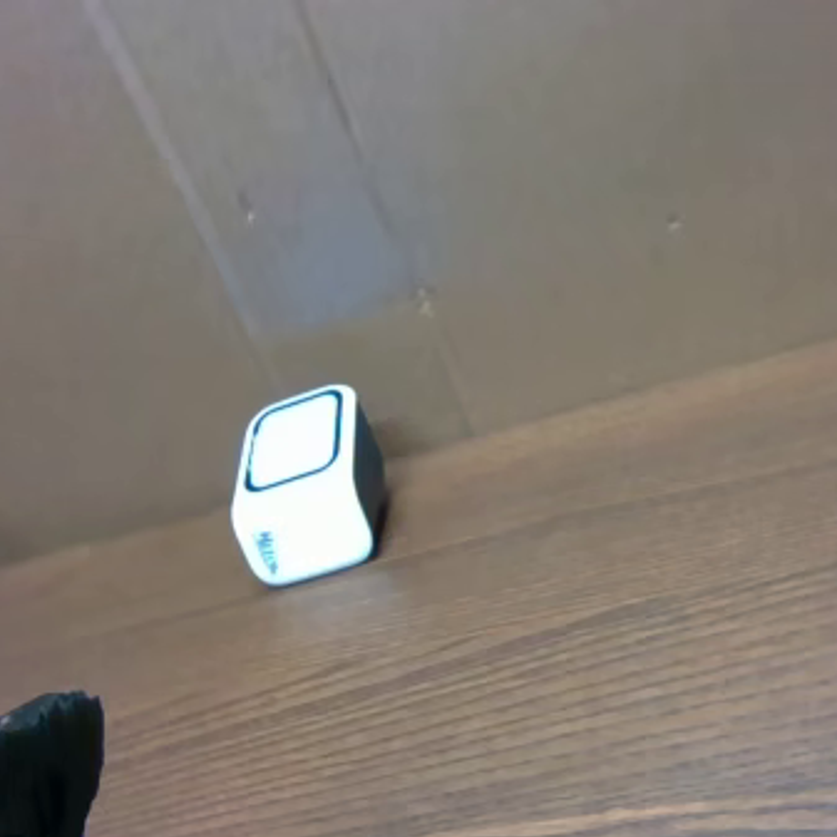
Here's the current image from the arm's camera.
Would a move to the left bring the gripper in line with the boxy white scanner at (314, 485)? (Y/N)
Y
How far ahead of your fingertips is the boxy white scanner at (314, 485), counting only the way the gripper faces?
Something like 39.3 cm.
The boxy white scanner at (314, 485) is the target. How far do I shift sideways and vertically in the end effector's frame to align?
Move the gripper 11.0 cm to the left and 17.1 cm down.
